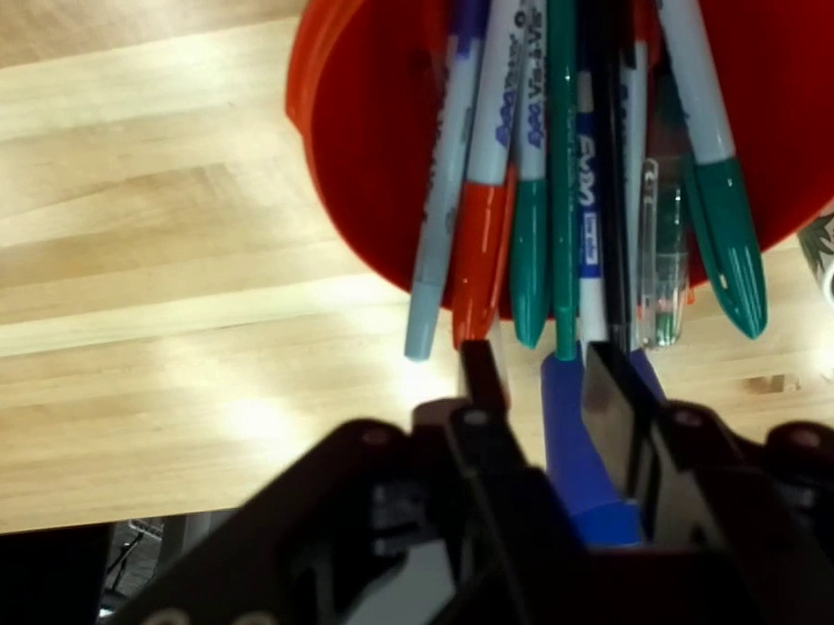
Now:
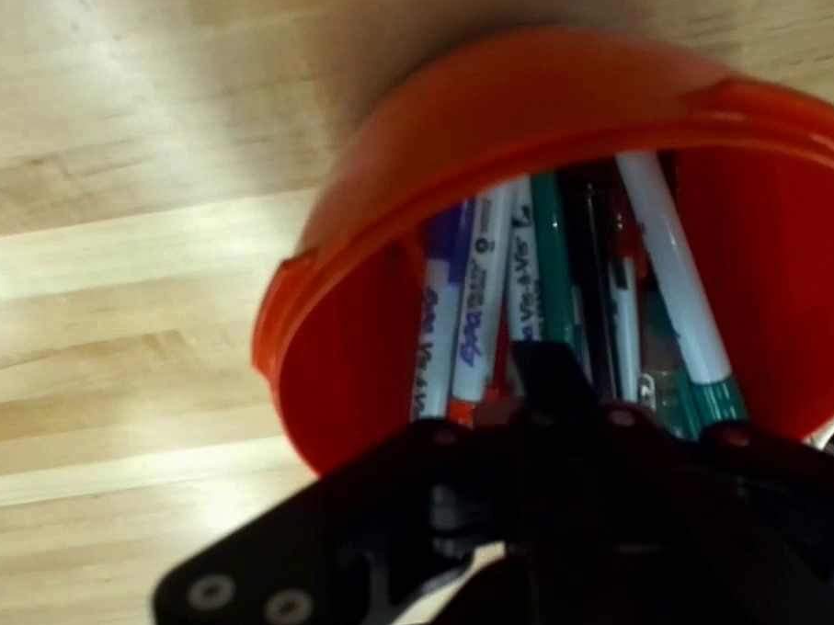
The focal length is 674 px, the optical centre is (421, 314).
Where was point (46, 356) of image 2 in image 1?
[104, 188]
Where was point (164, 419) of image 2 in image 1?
[211, 260]
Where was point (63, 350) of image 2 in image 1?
[120, 183]
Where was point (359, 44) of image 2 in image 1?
out of view
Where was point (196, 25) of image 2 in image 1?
out of view
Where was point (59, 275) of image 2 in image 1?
[116, 101]
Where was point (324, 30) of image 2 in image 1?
out of view
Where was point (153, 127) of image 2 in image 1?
out of view
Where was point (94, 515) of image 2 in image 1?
[147, 360]
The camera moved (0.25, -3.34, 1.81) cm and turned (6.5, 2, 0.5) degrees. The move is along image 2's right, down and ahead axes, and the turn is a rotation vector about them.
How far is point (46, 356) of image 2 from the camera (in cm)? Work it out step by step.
In image 1: (104, 188)
Lens distortion: small
Corrected for the turn = (104, 188) rotated by (-6.5, -2, -0.5) degrees = (79, 267)
Disparity in y = 267 - 356 = -89 px
Pixels from centre = 267 - 314 = -47 px
Depth = (focal length * move down - pixels from centre * move ahead) / disparity = (674 * (-3.34) - (-47) * 1.81) / (-89) = (-2251.16 - (-85.07)) / (-89) = -2166.09 / (-89) = 24.3 cm
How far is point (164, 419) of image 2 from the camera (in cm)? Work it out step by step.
In image 1: (211, 260)
Lens distortion: small
Corrected for the turn = (211, 260) rotated by (-6.5, -2, -0.5) degrees = (185, 338)
Disparity in y = 338 - 419 = -81 px
Pixels from centre = 338 - 314 = 24 px
Depth = (focal length * move down - pixels from centre * move ahead) / disparity = (674 * (-3.34) - 24 * 1.81) / (-81) = (-2251.16 - 43.44) / (-81) = -2294.6 / (-81) = 28.3 cm
